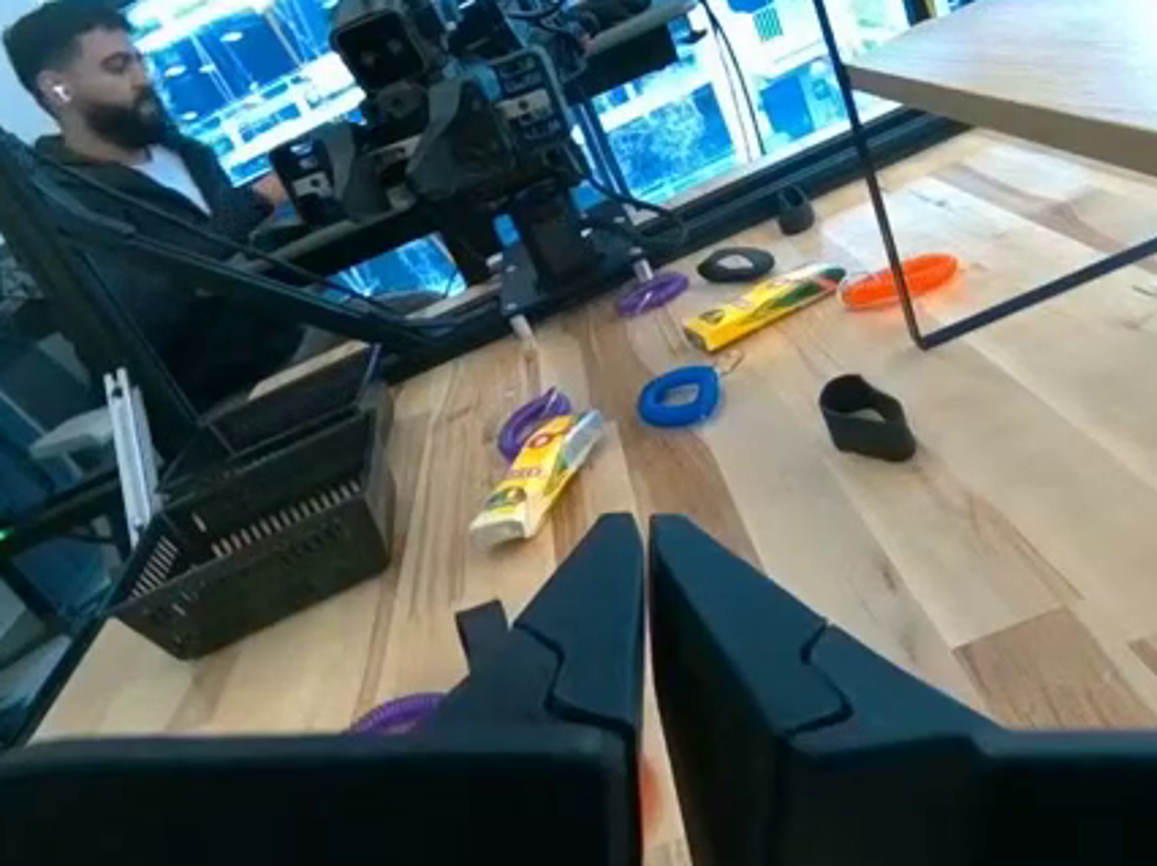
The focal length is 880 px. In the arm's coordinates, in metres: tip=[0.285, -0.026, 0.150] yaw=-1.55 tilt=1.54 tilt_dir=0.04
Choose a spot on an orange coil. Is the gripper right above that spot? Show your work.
Orange coil: at (867, 294)
Spot straight below the gripper: below the image
Error right in the image ≈ 0.109 m
Error up in the image ≈ 0.398 m
Image right, in the arm's axes = (cos(yaw), sin(yaw)) = (cos(-1.55), sin(-1.55)) = (0.021, -1.000)
Image up, in the arm's axes = (-sin(yaw), cos(yaw)) = (1.000, 0.021)
Move = error right · image right + error up · image up = 0.109 · (0.021, -1.000) + 0.398 · (1.000, 0.021) = (0.400, -0.101) m
New position = tip + move = (0.285, -0.026) + (0.400, -0.101) = (0.685, -0.127) m
Distance to move = √(0.400² + (-0.101)²) = 0.413 m
Lined up (within 0.02 m)? 0.413 ≥ 0.02, so no
